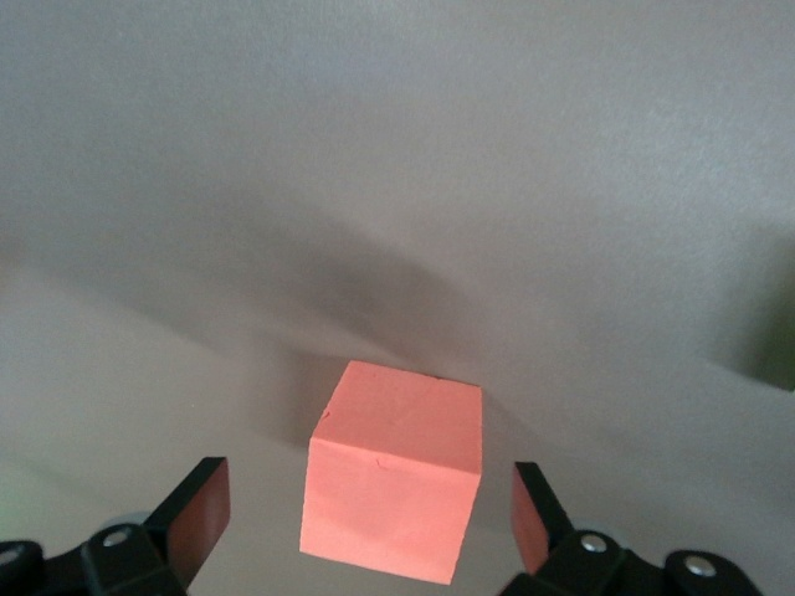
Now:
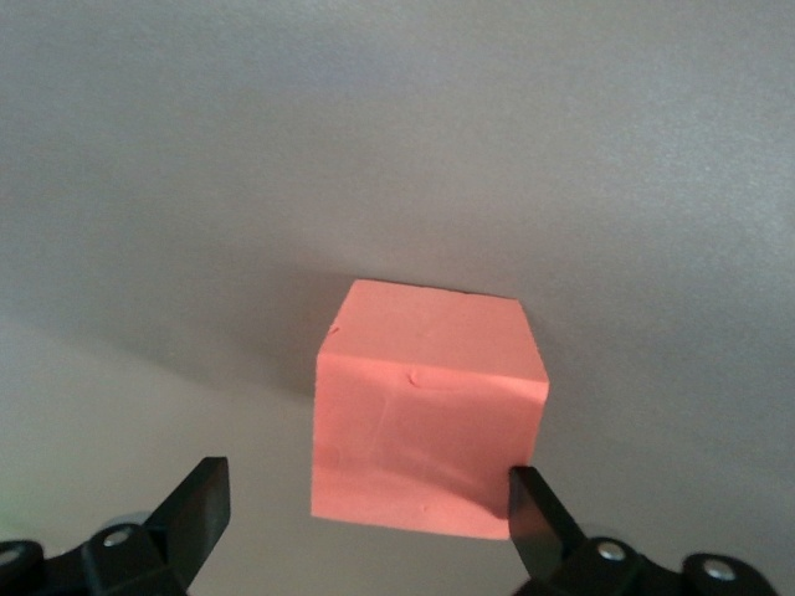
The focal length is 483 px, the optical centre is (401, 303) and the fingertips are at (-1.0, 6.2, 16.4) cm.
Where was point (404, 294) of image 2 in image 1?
[387, 379]
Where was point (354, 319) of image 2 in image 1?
[343, 404]
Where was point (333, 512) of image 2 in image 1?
[317, 550]
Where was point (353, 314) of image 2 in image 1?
[342, 399]
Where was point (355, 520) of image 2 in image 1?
[334, 558]
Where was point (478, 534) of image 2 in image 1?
[429, 579]
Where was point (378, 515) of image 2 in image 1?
[352, 557]
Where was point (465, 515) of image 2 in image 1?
[421, 568]
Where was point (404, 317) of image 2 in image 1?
[382, 403]
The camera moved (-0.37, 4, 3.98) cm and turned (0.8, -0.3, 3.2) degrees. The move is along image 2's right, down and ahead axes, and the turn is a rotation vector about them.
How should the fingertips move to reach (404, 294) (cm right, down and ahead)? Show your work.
Match in image 1: (387, 379)
Lens distortion: small
Corrected for the turn = (387, 379) rotated by (-0.8, 0.3, -3.2) degrees = (394, 387)
Shift in y = 387 - 294 = 93 px
Pixels from centre = 387 - 303 = 84 px
Depth = (focal length * move down - pixels from centre * move ahead) / shift = (483 * 4 - 84 * 3.98) / 93 = (1932 - 334.32) / 93 = 1597.68 / 93 = 17.2 cm
Right of the camera = (x - centre x) * depth / focal length = (404 - 401) * 17.2 / 483 = 0.1 cm
Down from the camera = (y - centre y) * depth / focal length = (294 - 303) * 17.2 / 483 = -0.3 cm
Offset = (right, down, depth) - fingertips = (0.1, -0.3, 17.2) - (-1.0, 6.2, 16.4) = (1.1, -6.5, 0.8) cm
If I closed now, would that point be between the fingertips? no
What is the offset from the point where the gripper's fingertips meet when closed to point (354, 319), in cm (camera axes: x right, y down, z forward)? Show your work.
Match in image 1: (343, 404)
Lens distortion: small
Corrected for the turn = (343, 404) rotated by (-0.8, 0.3, -3.2) degrees = (351, 414)
Shift in y = 414 - 319 = 95 px
Pixels from centre = 414 - 303 = 111 px
Depth = (focal length * move down - pixels from centre * move ahead) / shift = (483 * 4 - 111 * 3.98) / 95 = (1932 - 441.78) / 95 = 1490.22 / 95 = 15.7 cm
Right of the camera = (x - centre x) * depth / focal length = (354 - 401) * 15.7 / 483 = -1.5 cm
Down from the camera = (y - centre y) * depth / focal length = (319 - 303) * 15.7 / 483 = 0.5 cm
Offset = (right, down, depth) - fingertips = (-1.5, 0.5, 15.7) - (-1.0, 6.2, 16.4) = (-0.5, -5.7, -0.7) cm
If I closed now, would that point be between the fingertips? no
